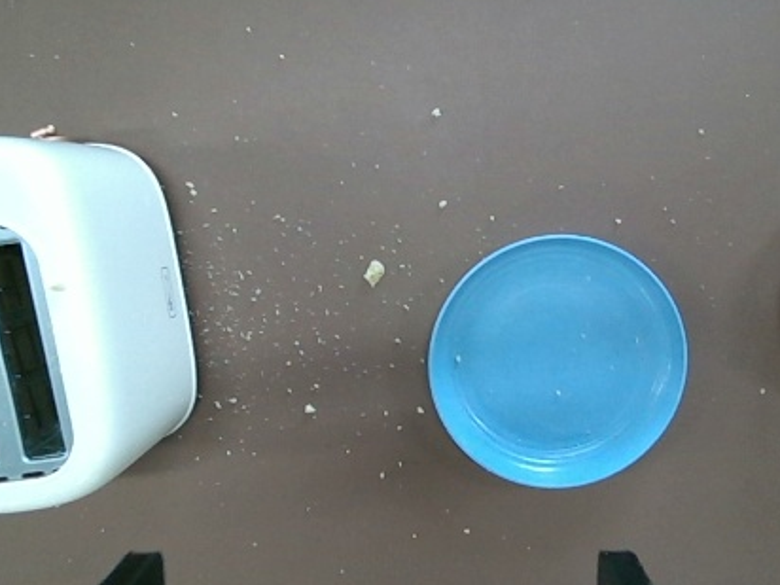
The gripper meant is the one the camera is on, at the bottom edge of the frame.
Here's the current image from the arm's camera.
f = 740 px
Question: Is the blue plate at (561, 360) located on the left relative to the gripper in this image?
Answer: No.

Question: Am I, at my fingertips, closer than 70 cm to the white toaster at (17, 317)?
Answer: Yes.

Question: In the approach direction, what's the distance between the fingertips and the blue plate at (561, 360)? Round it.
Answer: Approx. 41 cm.

